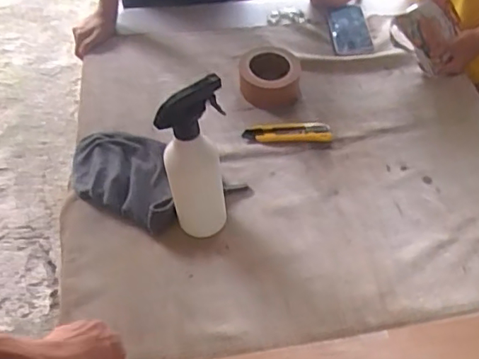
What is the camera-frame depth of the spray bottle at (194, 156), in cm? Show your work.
Edge pixels: (193, 82), (198, 238)
Actual size parallel to the image plane ≈ 20.0 cm
Apparent size = √((198 - 193)² + (238 - 82)²) = 156 px
Focal length ≈ 530 px
Distance = focal length × actual size / apparent size = 530 × 20.0 / 156 = 67.9 cm
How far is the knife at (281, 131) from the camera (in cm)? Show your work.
Edge pixels: (242, 132), (331, 132)
Actual size parallel to the image plane ≈ 14.8 cm
Apparent size = 331 - 242 = 89 px
Distance = focal length × actual size / apparent size = 530 × 14.8 / 89 = 88.1 cm
